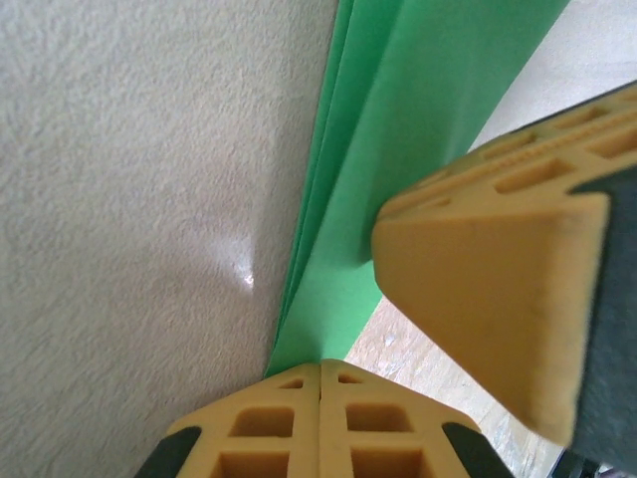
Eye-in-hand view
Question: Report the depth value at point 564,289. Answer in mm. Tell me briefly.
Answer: Point 564,289 sits 45 mm from the camera.

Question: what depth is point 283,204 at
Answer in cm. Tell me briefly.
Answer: Looking through the camera, point 283,204 is about 7.8 cm away.

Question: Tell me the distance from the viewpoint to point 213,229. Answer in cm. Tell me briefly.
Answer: The range from the camera to point 213,229 is 6.9 cm.

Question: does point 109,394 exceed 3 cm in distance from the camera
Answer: yes

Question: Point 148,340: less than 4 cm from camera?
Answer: no

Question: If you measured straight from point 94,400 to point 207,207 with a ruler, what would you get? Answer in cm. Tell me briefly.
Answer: The straight-line distance between point 94,400 and point 207,207 is 3.7 cm.

